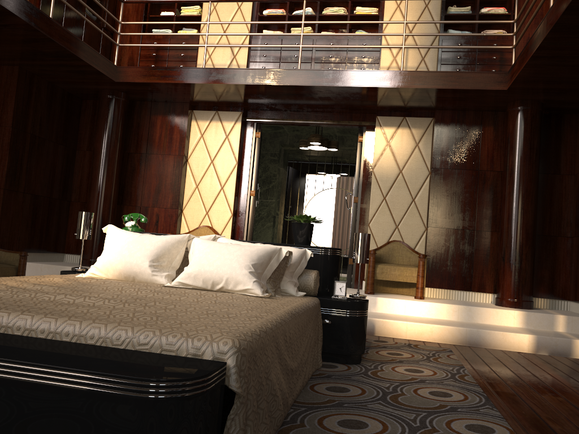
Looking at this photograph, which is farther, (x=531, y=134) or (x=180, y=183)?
(x=180, y=183)

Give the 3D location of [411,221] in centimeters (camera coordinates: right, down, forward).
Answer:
(127, 5, 522)

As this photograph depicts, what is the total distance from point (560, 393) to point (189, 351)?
220cm

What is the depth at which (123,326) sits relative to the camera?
4.37 feet

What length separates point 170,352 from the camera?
1.27 m

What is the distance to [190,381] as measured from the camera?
1060mm

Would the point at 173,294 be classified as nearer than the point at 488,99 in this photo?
Yes

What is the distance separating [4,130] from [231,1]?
101 inches

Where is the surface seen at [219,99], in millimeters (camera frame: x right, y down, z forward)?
(-763, -1281, 5477)

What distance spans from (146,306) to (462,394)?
1.58 m

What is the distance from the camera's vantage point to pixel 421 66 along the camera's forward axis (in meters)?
5.33

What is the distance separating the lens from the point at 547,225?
4.89 meters

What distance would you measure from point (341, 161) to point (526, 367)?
14.9 feet

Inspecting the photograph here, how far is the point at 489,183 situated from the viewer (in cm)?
502

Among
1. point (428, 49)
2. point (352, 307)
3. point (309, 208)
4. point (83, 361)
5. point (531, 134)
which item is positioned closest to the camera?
point (83, 361)

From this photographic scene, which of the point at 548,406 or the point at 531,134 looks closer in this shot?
the point at 548,406

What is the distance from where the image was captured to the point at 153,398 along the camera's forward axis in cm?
102

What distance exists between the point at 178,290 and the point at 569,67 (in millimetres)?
3427

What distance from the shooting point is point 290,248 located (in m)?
2.92

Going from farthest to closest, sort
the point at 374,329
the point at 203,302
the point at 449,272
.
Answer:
the point at 449,272 → the point at 374,329 → the point at 203,302

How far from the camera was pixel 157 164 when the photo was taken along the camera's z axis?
224 inches

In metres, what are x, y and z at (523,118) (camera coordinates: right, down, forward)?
(2.18, -0.92, 4.66)

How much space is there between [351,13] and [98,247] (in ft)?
12.7
